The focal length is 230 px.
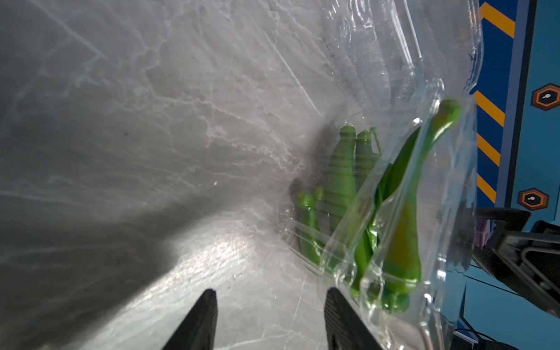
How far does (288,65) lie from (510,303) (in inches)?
31.72

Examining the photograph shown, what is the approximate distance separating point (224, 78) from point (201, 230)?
0.232ft

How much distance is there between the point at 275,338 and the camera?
16.1 cm

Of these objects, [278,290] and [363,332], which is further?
[278,290]

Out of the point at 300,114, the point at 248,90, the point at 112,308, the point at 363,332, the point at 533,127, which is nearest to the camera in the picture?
the point at 363,332

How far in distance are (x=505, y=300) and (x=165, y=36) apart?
2.826 ft

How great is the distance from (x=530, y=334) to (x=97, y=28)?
92.2cm

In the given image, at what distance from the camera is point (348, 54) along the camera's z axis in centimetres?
17.7

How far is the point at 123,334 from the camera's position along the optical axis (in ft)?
0.313

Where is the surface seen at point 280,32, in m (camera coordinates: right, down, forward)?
(0.000, -0.076, 0.131)

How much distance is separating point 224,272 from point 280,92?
0.328 ft

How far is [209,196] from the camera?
114mm

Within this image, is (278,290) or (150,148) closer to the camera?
(150,148)

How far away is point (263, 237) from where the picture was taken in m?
0.142

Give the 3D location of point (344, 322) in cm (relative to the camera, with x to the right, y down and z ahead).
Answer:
(2.0, 4.4, 7.5)

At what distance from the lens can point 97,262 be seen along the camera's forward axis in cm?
8.6

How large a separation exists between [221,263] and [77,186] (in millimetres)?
72

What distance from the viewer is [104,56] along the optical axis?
8.0cm

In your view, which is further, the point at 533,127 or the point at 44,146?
the point at 533,127

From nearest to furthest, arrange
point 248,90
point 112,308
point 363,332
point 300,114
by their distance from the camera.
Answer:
point 363,332, point 112,308, point 248,90, point 300,114

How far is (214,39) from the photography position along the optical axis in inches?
4.15

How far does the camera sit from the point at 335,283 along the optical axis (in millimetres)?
130

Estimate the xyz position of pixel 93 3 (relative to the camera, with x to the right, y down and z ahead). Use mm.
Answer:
(-64, -55, 76)
